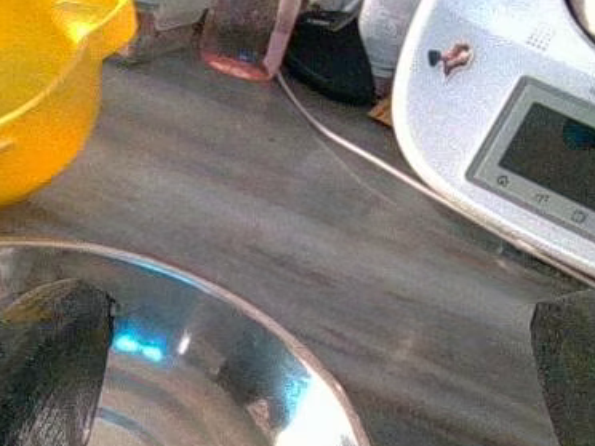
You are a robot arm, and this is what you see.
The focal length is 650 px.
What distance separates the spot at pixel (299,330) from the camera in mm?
approximately 268 mm

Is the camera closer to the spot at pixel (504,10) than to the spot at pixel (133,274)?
no

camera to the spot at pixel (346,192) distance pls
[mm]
approximately 420 mm

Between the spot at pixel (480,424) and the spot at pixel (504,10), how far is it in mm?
approximately 310 mm

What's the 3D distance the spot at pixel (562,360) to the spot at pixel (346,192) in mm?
approximately 329 mm

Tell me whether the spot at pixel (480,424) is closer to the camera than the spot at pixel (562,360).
no

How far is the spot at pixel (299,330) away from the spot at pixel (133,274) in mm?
approximately 86 mm

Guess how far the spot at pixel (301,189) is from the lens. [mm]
approximately 400 mm

